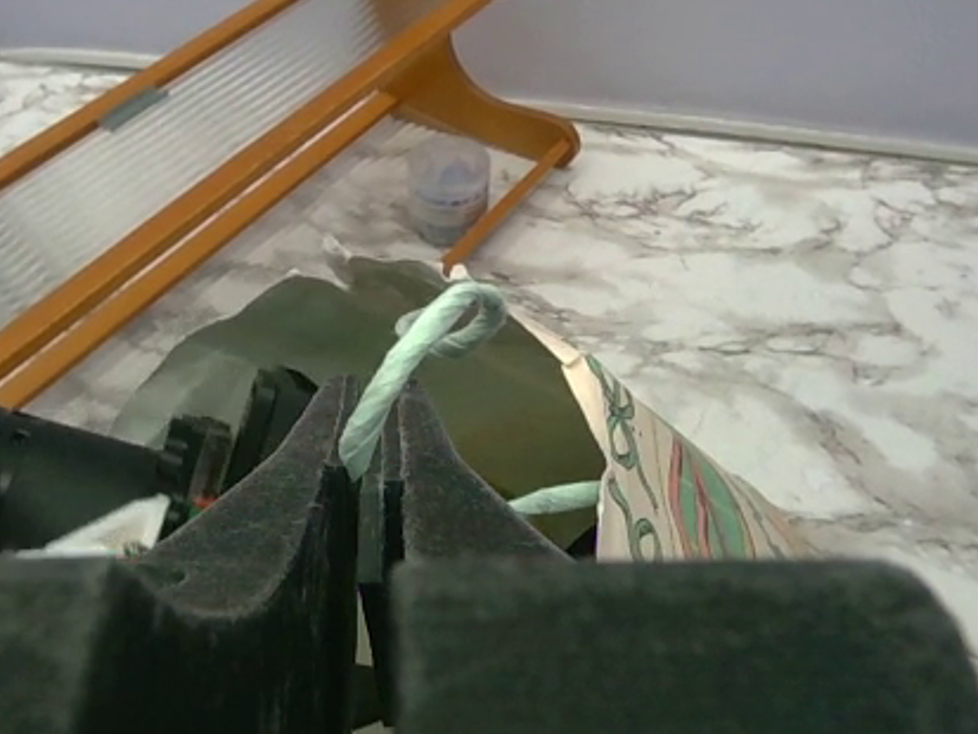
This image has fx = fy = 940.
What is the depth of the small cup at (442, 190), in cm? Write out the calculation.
True size ≈ 5.6 cm
Endpoints: (409, 188), (489, 193)
Apparent size = √((489 - 409)² + (193 - 188)²) = 80 px
Distance from the camera = focal length × true size / apparent size = 940 × 5.6 / 80 = 65.8 cm
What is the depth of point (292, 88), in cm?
57.0
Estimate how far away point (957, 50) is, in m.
0.672
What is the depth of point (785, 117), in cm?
75.3
